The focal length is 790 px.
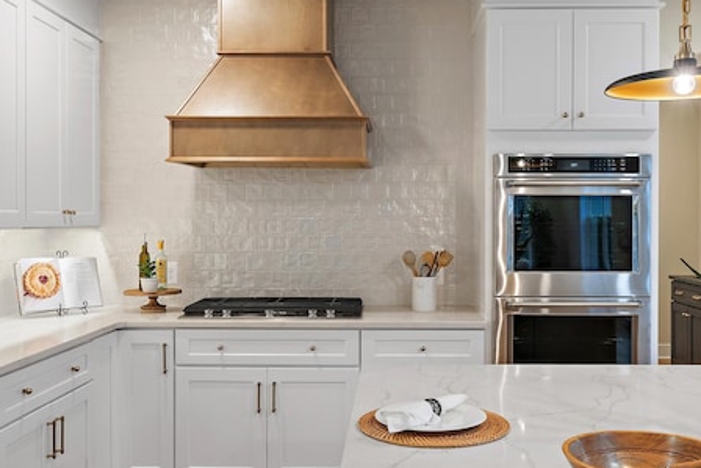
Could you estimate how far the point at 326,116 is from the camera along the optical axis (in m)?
3.88

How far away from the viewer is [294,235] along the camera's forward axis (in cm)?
441

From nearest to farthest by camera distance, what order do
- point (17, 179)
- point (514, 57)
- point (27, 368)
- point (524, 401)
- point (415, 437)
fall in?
point (415, 437) < point (524, 401) < point (27, 368) < point (17, 179) < point (514, 57)

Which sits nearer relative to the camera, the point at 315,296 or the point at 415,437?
the point at 415,437

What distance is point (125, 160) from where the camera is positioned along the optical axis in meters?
4.42

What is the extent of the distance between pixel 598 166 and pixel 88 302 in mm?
2657

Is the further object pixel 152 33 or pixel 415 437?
pixel 152 33

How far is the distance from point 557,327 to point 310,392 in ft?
4.11

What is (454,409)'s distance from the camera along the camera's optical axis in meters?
1.79

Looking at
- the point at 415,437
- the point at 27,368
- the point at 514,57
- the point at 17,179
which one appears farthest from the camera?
the point at 514,57

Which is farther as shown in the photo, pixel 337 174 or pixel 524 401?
pixel 337 174

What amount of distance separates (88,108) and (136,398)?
1569 millimetres

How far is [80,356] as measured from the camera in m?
3.24

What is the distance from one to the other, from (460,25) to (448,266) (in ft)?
4.38

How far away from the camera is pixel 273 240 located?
4.41 meters

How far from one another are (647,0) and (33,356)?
3.20m

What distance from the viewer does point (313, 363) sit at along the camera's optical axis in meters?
3.77

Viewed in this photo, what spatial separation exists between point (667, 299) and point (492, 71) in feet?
16.7

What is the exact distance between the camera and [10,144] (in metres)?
3.24

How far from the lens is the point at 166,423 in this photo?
3769 millimetres

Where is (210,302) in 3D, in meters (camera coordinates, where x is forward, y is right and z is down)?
(4.07, -0.73, 0.36)

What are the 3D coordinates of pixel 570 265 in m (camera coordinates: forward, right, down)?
(3.89, 1.07, 0.15)

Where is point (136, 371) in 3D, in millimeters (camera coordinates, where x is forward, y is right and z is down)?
(3757, -1038, 669)
